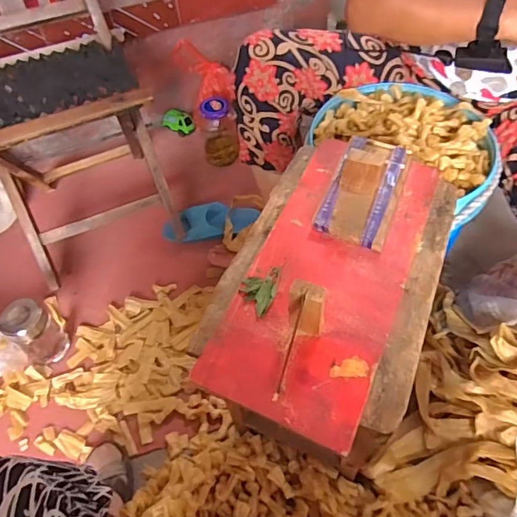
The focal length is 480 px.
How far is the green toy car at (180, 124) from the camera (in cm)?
135.2
